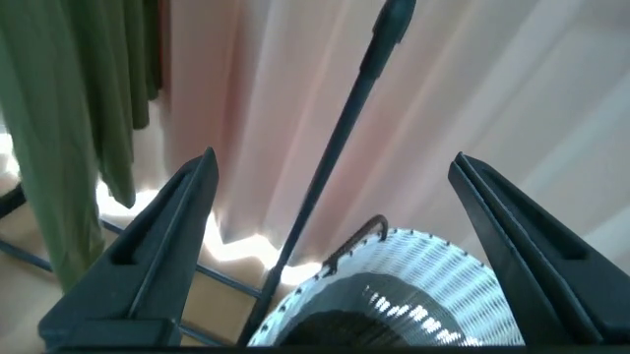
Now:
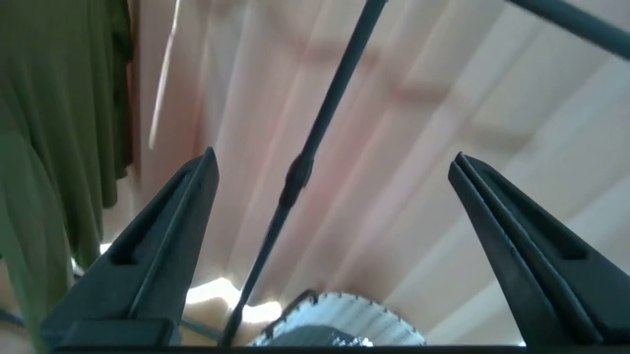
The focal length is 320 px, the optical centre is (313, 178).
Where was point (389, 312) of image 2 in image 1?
[469, 255]
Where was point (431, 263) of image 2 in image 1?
hidden
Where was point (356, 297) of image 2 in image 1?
[430, 236]
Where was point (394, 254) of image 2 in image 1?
hidden
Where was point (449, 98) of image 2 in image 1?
out of view
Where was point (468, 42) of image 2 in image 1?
out of view
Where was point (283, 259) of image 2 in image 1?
[331, 203]
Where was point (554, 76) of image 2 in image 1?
out of view
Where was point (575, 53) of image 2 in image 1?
out of view
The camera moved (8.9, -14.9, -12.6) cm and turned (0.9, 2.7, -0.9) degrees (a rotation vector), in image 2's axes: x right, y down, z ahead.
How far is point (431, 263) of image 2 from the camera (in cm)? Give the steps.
In image 1: hidden, so can't triangulate
Depth by eye ~ 81.2 cm
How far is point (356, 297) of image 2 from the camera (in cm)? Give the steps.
In image 1: (430, 236)
Lens distortion: small
With the camera's turn undone = (430, 236) rotated by (-0.9, -2.7, 0.9) degrees = (413, 242)
Disparity in x = 413 - 356 = 57 px
Pixels from centre = 413 - 313 = 100 px
Depth = (focal length * move right - pixels from centre * move ahead) / disparity = (320 * 8.9 - 100 * (-12.6)) / 57 = (2848 - (-1260)) / 57 = 4108 / 57 = 72.1 cm
